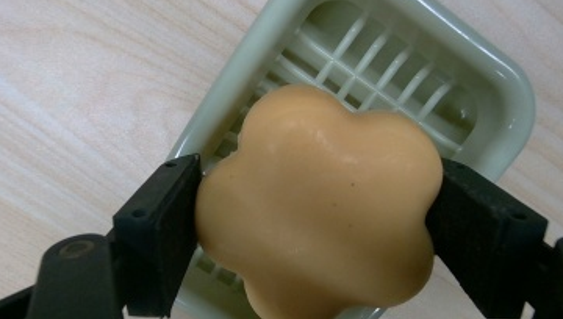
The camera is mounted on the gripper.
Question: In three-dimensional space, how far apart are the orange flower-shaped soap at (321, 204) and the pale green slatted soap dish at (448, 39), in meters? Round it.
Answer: 0.06 meters

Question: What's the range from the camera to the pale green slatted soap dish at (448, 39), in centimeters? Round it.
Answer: 10 centimeters

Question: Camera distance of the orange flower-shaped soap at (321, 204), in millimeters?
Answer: 77 millimeters

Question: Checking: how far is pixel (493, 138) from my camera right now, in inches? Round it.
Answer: 4 inches

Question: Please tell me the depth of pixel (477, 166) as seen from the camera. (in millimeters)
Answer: 105 millimeters

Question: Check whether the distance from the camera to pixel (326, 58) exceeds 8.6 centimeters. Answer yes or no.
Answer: Yes

